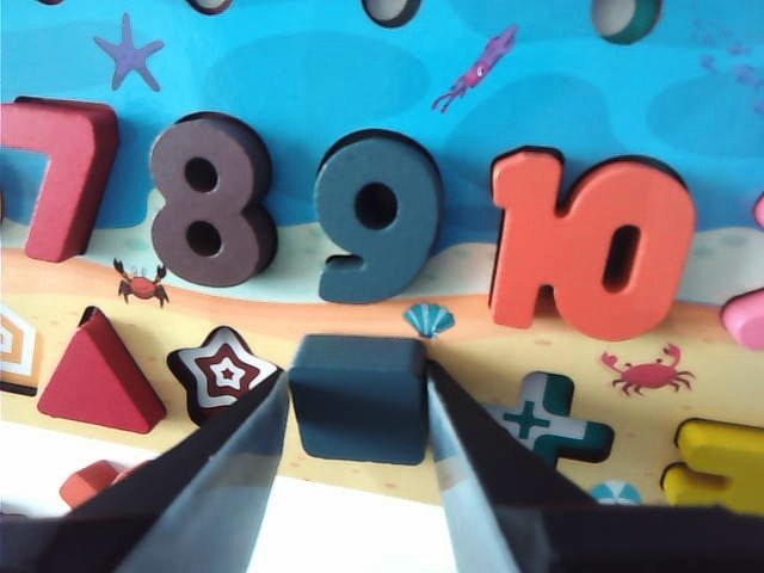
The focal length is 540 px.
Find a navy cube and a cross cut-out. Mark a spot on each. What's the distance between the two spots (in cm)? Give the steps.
Navy cube: at (359, 400), depth ≈ 11.6 cm
Cross cut-out: at (548, 416), depth ≈ 15.2 cm
Difference across the image ≈ 5.2 cm
Depth difference = 15.2 - 11.6 = 3.6 cm
Total distance = √(difference across the image² + depth difference²) = √(5.2² + 3.6²) = 6.3 cm
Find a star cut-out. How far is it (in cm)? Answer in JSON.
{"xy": [223, 374], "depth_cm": 16.9}
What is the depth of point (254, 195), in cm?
12.9
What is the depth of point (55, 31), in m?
0.13
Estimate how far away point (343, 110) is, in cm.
12.5
